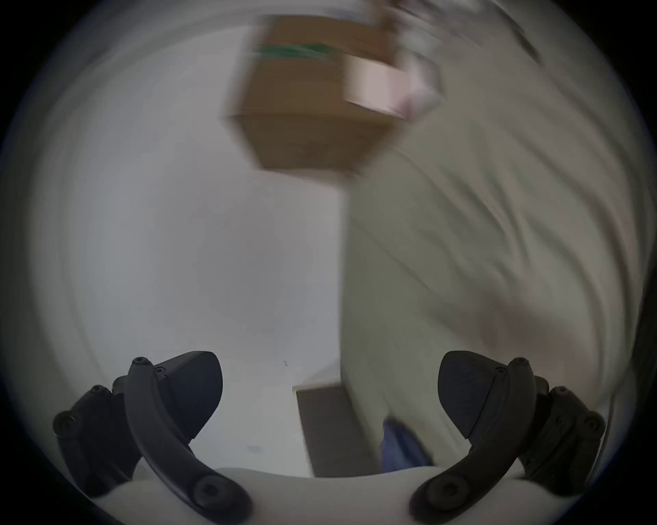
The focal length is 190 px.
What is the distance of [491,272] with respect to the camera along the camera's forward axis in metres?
0.21

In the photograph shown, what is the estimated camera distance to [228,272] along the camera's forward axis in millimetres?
1030

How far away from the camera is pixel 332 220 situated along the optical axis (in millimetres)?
1023

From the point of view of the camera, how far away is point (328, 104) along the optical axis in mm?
423

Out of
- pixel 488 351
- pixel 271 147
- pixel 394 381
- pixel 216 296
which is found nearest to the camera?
pixel 488 351

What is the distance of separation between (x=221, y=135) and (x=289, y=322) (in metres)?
1.22

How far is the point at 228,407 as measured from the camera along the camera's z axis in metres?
1.23

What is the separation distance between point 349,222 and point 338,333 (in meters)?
0.86

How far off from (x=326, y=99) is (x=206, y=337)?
1404 mm

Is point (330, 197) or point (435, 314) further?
point (330, 197)

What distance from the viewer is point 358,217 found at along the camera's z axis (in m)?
0.66

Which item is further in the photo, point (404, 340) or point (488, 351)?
point (404, 340)

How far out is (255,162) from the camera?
0.91 metres

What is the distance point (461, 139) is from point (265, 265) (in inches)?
41.63

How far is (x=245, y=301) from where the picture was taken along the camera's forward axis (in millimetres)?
1094

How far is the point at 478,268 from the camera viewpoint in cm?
23.7

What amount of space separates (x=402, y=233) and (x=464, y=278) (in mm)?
188

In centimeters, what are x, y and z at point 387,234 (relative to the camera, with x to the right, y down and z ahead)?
(15.4, -7.4, 49.1)

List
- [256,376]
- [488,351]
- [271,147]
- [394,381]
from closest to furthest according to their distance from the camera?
[488,351]
[394,381]
[271,147]
[256,376]

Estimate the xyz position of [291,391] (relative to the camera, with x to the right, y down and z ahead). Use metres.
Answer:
(-0.303, 1.061, 1.350)

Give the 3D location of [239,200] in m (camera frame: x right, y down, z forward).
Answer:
(-0.490, -0.340, 0.960)

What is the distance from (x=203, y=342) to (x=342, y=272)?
1.05 metres
